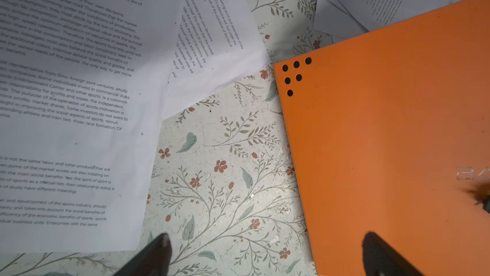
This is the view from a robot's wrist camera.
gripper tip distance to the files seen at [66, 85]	24.0 cm
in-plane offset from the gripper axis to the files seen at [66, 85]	19.6 cm to the left; 4.1 cm up
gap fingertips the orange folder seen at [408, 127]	19.5 cm
